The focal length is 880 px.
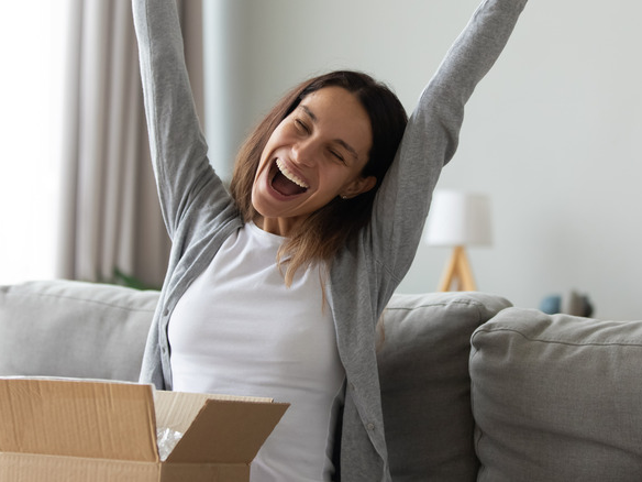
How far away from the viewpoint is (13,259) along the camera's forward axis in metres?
3.66

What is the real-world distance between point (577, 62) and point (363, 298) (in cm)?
261

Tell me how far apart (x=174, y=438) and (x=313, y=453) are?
0.36 meters

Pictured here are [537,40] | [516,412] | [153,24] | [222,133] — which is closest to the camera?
[516,412]

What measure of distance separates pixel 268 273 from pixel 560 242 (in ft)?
8.16

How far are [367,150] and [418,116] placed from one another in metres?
0.10

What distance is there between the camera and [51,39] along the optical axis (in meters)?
3.79

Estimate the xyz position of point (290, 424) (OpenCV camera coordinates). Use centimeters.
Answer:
(-4, 27, 128)

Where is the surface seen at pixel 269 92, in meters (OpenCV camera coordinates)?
(-0.26, -0.74, 4.44)

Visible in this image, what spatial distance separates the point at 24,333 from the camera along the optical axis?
1809 millimetres

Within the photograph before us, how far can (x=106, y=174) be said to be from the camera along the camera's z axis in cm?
392

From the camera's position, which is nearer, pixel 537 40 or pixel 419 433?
pixel 419 433

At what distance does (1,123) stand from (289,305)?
2.70 metres

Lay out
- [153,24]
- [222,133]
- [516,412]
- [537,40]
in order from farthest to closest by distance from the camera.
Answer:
[222,133], [537,40], [153,24], [516,412]

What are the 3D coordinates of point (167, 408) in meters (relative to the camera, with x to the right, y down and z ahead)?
(-0.18, 0.19, 1.02)

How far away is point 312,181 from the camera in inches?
53.5

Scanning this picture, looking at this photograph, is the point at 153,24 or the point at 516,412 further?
the point at 153,24

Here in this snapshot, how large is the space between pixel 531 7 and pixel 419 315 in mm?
2608

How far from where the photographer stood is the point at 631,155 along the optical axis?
3406 mm

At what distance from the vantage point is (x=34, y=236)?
3.74m

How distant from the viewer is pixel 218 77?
463 cm

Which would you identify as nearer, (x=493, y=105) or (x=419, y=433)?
(x=419, y=433)

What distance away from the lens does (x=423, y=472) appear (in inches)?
52.8
